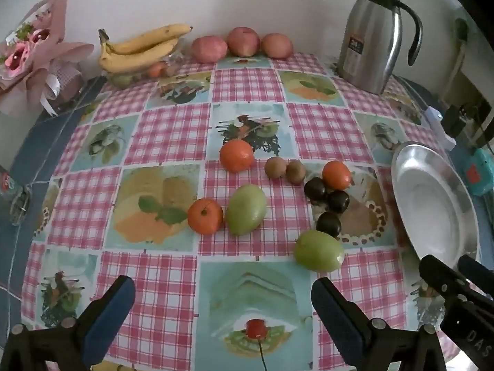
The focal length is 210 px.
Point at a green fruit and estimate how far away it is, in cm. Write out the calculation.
Location: (247, 206)
Opposite edges: (238, 235), (254, 185)
Apparent size = √((254 − 238)² + (235 − 185)²) = 52 px
Actual size ≈ 5.2 cm
Depth = focal length × actual size / apparent size = 210 × 5.2 / 52 = 21.0 cm
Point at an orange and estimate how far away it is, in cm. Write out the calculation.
Location: (235, 155)
Opposite edges: (220, 161), (252, 150)
Apparent size = √((252 − 220)² + (161 − 150)²) = 34 px
Actual size ≈ 3.9 cm
Depth = focal length × actual size / apparent size = 210 × 3.9 / 34 = 24.1 cm
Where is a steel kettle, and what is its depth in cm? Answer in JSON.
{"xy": [366, 63], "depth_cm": 26.5}
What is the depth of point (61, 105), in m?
0.395
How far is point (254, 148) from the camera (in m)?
0.267
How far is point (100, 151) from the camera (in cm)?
29.8
